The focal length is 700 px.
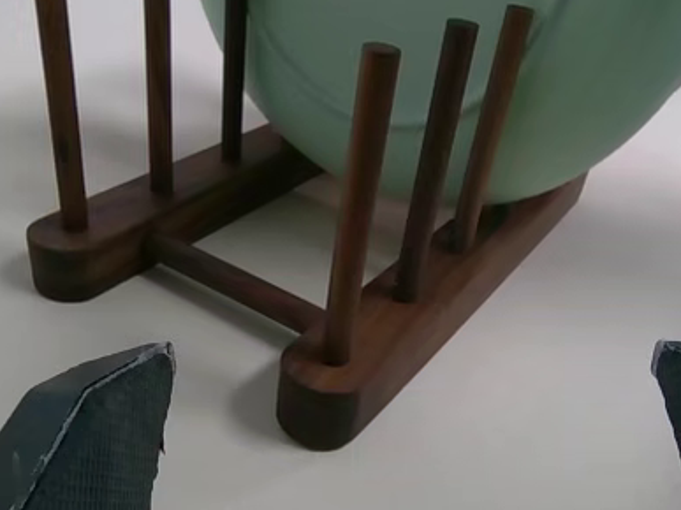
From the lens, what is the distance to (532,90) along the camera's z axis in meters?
0.205

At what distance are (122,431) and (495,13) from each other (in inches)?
6.54

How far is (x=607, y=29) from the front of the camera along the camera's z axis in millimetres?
190

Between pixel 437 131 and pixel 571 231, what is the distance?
0.141m

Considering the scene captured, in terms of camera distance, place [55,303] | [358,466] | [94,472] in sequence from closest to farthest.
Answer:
[94,472] → [358,466] → [55,303]

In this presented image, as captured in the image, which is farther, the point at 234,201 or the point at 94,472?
the point at 234,201

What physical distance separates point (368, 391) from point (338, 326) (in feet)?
0.062

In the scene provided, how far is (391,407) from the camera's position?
191 millimetres

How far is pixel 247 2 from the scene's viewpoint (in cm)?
24.7

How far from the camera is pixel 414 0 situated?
214 mm

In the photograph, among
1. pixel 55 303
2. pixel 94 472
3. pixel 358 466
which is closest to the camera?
pixel 94 472

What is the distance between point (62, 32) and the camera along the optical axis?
0.608 feet

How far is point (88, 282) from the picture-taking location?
21.2 centimetres

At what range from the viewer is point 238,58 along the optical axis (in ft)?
0.826

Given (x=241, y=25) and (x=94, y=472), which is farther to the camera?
(x=241, y=25)

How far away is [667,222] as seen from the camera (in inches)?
12.37

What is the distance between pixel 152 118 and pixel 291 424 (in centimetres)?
11.4

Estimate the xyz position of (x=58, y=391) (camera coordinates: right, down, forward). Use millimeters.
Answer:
(-30, 15, 74)

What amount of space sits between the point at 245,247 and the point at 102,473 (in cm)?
18.2

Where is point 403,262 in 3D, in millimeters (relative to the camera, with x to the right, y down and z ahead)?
(18, 3, 197)

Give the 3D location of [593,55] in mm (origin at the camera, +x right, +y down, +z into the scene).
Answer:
(70, -55, 195)

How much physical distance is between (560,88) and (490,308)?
7.7 cm

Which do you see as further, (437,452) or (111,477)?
(437,452)
